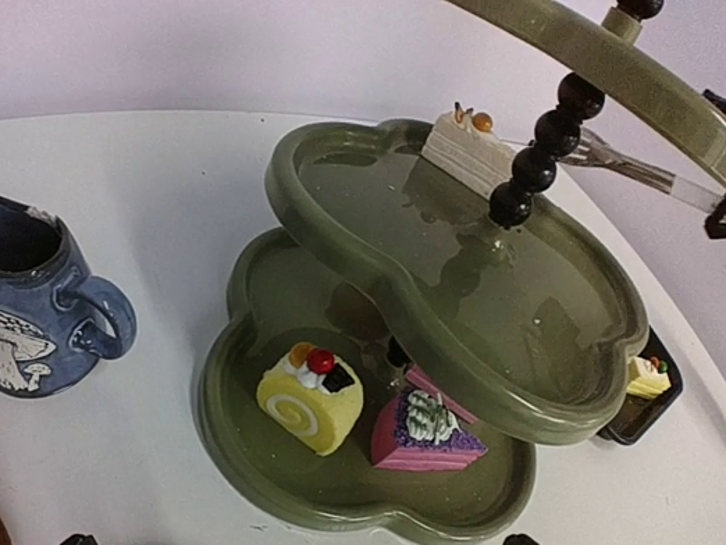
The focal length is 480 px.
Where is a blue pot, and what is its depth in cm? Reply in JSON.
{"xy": [17, 312], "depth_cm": 20.8}
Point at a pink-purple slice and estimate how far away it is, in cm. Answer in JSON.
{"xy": [424, 433], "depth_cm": 27.8}
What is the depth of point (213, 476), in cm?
25.9
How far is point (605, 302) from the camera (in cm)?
25.4
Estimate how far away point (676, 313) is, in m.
0.615
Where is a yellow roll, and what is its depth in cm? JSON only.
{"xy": [310, 396], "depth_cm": 25.6}
